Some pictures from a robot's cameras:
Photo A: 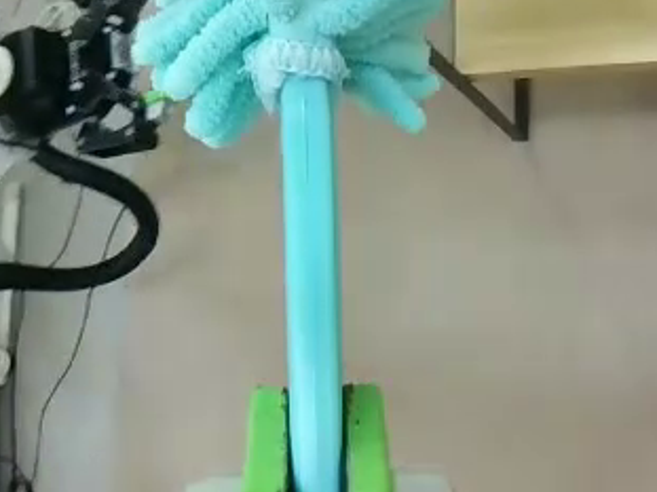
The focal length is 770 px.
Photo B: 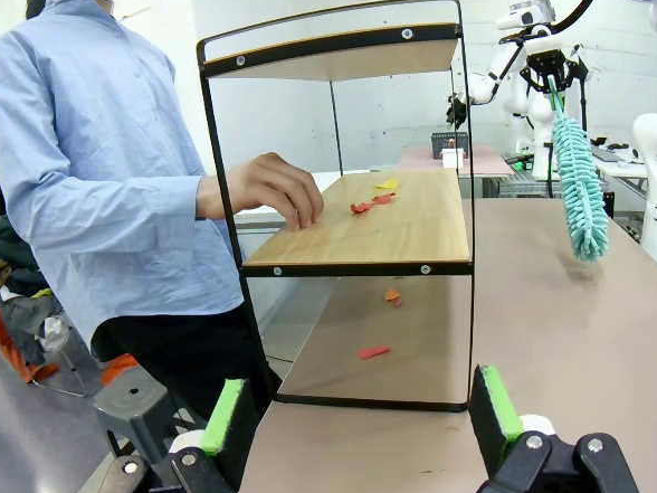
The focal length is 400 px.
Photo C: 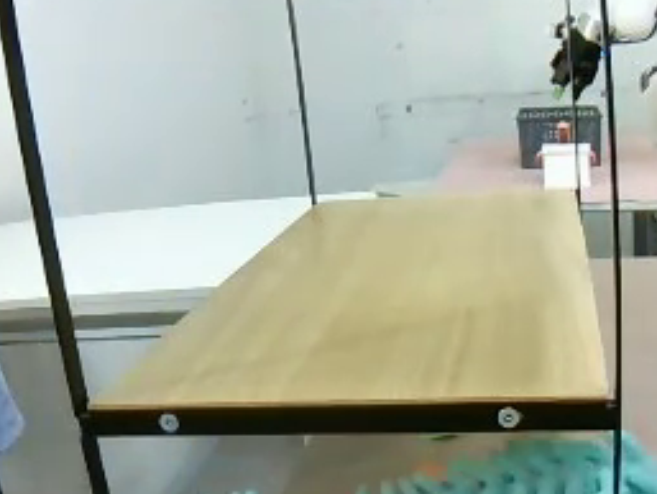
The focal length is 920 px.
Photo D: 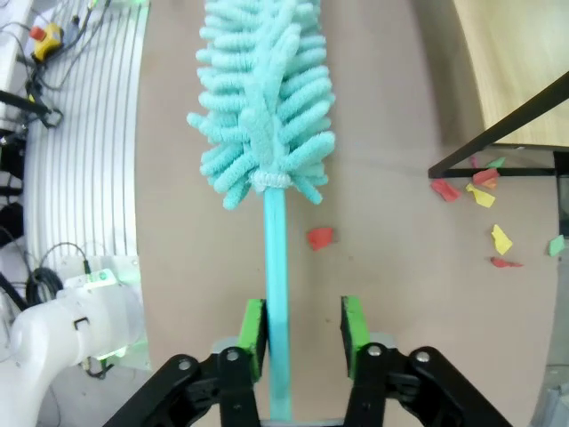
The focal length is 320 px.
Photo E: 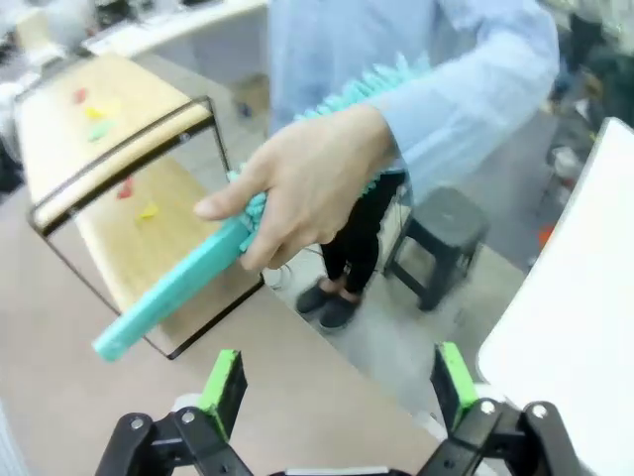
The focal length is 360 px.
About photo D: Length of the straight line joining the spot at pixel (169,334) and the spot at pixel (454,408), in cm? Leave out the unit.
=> 30.8
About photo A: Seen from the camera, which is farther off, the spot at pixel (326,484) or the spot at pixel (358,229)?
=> spot at pixel (358,229)
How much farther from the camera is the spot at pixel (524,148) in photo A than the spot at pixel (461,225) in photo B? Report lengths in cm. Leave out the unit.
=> 21.5
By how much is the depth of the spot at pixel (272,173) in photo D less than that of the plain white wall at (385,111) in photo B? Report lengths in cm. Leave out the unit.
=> 313.2
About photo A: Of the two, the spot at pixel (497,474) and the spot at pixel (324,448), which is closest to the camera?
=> spot at pixel (324,448)
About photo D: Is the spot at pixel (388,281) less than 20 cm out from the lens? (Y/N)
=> N.
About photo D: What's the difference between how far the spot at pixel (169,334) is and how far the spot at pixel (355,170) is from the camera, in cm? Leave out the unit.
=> 4.4
